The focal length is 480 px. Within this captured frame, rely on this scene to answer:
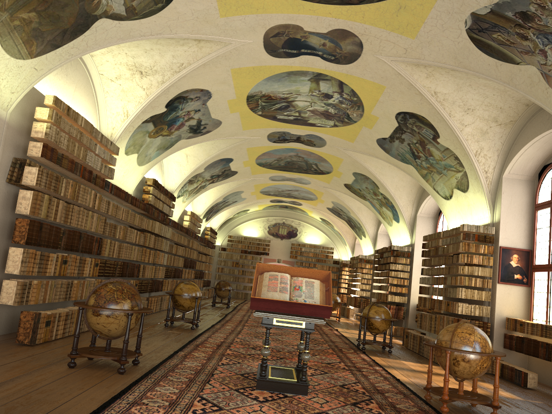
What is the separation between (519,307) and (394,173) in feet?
28.0

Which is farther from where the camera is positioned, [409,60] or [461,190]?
[461,190]

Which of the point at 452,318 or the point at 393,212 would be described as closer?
the point at 452,318

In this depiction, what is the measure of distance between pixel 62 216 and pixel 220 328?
670cm

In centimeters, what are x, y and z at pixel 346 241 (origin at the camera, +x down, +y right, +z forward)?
(190, 542, 3684)

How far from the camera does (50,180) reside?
9.54 m

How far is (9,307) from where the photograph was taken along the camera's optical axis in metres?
9.80

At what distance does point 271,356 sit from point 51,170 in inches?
257

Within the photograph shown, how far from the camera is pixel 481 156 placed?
13064mm

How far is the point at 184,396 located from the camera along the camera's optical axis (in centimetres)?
647

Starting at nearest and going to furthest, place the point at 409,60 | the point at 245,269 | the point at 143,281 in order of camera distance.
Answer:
1. the point at 409,60
2. the point at 143,281
3. the point at 245,269

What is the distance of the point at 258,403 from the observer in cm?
656

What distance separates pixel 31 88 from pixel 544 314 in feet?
41.6

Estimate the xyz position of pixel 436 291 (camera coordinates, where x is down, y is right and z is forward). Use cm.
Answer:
(231, 492, 1467)

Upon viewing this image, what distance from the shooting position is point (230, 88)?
1416 cm

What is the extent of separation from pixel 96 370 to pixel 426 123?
10.6 meters

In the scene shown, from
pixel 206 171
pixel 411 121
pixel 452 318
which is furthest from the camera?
pixel 206 171

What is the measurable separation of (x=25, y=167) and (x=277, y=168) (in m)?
16.6

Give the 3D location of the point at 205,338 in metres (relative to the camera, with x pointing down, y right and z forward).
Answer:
(3.15, -1.81, 12.33)

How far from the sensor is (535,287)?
1250 centimetres

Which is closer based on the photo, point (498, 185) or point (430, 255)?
point (498, 185)

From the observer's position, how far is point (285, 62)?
41.7 feet

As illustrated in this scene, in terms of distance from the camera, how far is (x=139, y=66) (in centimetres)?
1216
